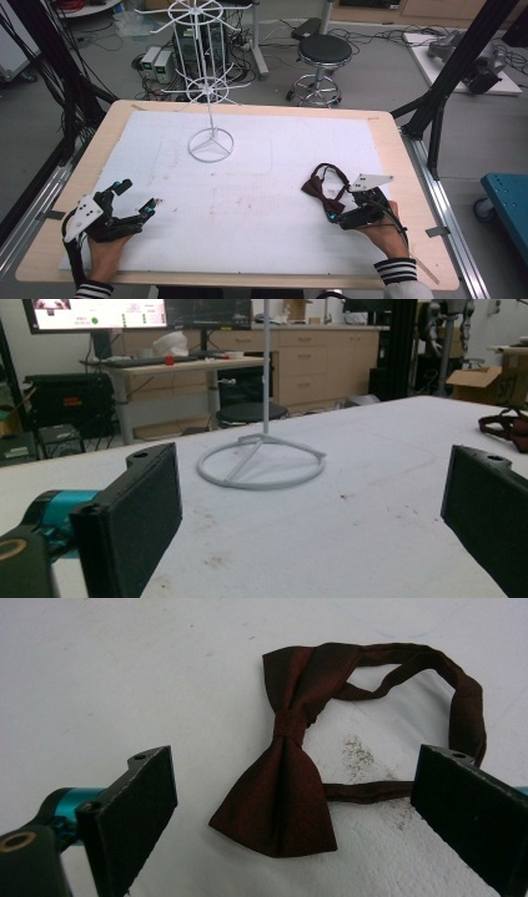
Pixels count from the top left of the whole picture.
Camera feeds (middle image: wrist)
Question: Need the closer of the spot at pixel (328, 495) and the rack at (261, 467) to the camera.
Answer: the spot at pixel (328, 495)

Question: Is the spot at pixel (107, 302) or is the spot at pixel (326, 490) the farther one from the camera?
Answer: the spot at pixel (107, 302)

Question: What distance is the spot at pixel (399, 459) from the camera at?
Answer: 36.3 cm

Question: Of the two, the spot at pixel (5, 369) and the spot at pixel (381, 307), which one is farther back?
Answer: the spot at pixel (381, 307)

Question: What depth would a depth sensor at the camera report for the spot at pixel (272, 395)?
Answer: 305.9 cm

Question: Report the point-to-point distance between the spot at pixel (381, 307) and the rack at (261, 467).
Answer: 366.1 cm

